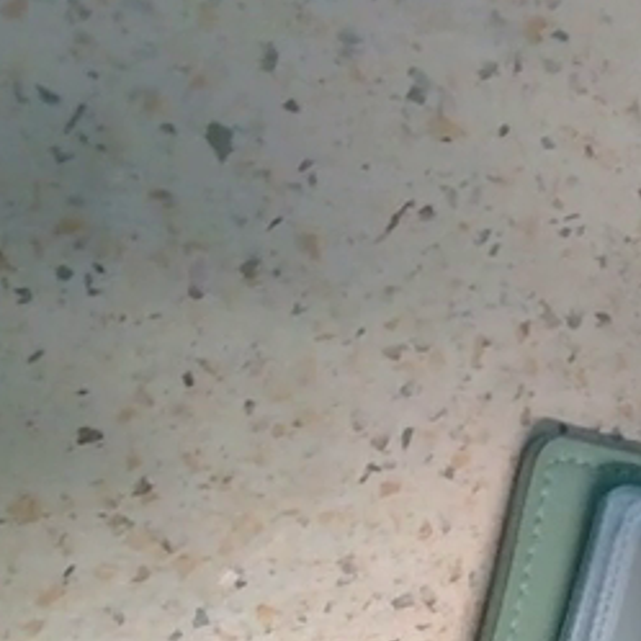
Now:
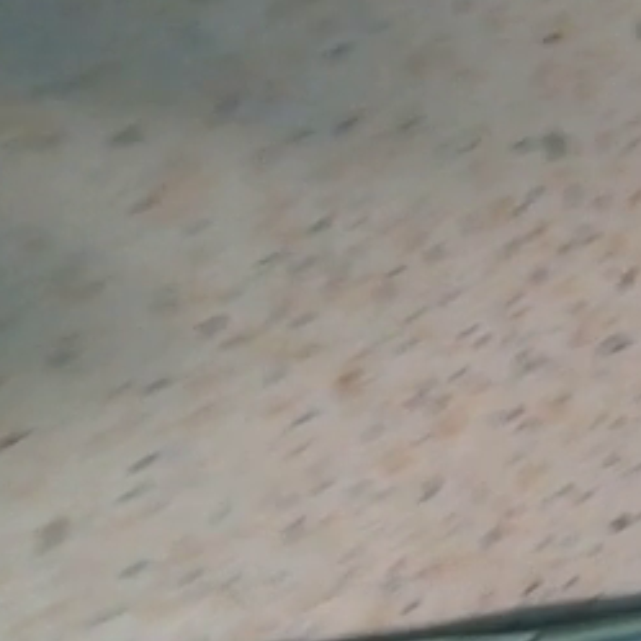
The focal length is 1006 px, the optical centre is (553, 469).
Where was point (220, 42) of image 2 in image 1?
out of view
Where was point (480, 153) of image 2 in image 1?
out of view
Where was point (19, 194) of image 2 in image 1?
out of view
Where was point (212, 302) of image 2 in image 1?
out of view
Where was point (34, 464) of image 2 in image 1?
out of view
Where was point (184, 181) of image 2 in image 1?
out of view
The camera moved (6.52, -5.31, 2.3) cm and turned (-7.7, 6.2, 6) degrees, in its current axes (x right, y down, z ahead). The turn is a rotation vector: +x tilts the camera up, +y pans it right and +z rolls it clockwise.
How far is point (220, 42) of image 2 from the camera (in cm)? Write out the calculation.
In image 1: out of view, so can't triangulate
Depth ≈ 13.0 cm
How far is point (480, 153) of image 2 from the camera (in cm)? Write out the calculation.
In image 1: out of view, so can't triangulate
Depth ≈ 15.7 cm
